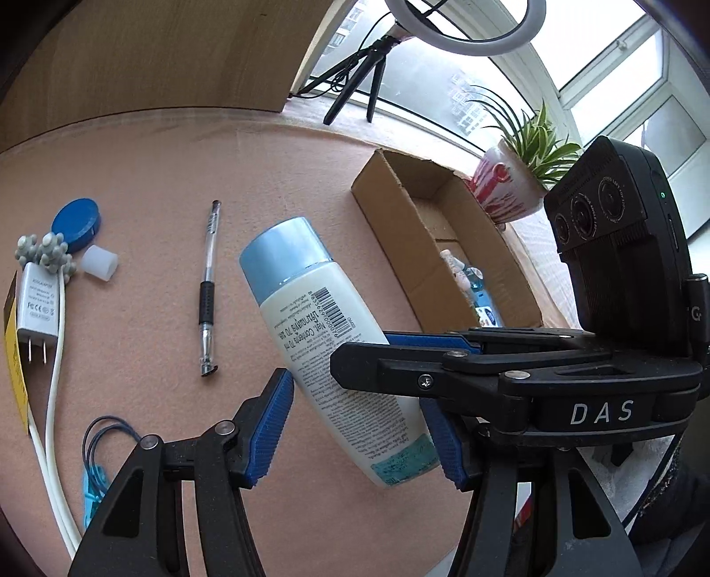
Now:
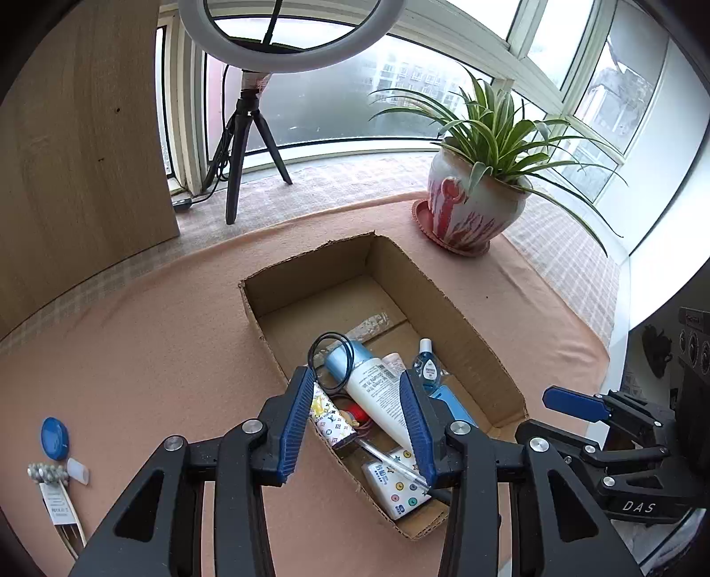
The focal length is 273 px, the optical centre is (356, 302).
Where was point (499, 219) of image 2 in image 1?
[526, 205]
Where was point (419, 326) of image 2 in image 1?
[466, 246]
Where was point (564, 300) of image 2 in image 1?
[549, 292]
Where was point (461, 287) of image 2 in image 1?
hidden
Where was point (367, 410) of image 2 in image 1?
[452, 270]
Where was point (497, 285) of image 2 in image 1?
hidden
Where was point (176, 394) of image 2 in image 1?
[278, 213]
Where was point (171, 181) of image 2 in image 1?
hidden
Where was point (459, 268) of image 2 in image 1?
hidden
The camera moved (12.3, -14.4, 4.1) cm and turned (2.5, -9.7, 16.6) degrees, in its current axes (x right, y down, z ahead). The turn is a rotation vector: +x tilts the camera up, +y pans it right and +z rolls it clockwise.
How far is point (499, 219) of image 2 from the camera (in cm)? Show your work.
Match in image 1: (526, 205)
Lens distortion: too large to triangulate
Depth ≈ 33.4 cm
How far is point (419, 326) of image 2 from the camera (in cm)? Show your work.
Match in image 1: (466, 246)
Lens distortion: too large to triangulate
Depth ≈ 30.4 cm
